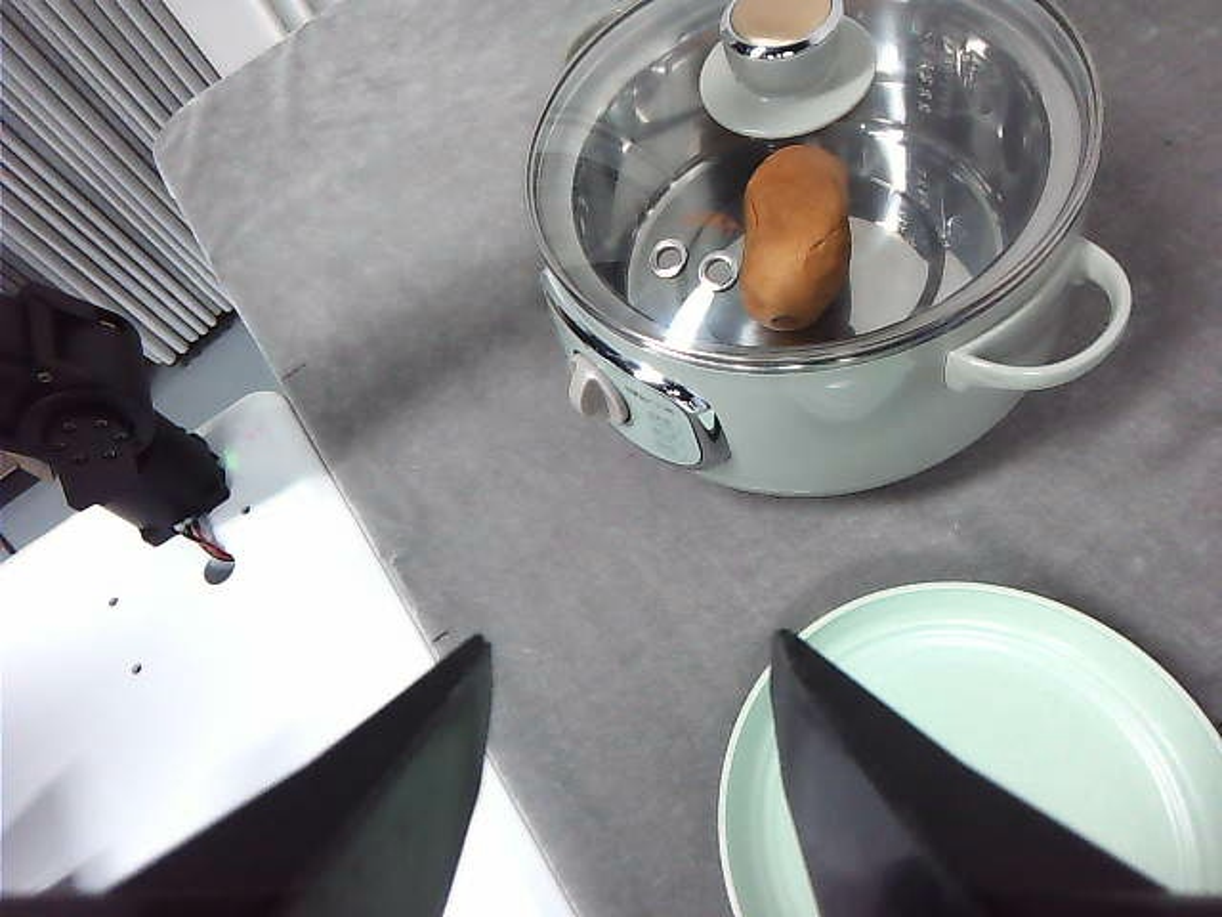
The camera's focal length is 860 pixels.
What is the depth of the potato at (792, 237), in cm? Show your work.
Physical size ≈ 4.9 cm
Edges: (746, 234), (851, 242)
Size in the image = √((851 − 746)² + (242 − 234)²) = 105 px
Depth = focal length × physical size / size in the image = 860 × 4.9 / 105 = 40.1 cm
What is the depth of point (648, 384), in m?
0.363
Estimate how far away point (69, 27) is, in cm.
121.1
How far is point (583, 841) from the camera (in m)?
0.396
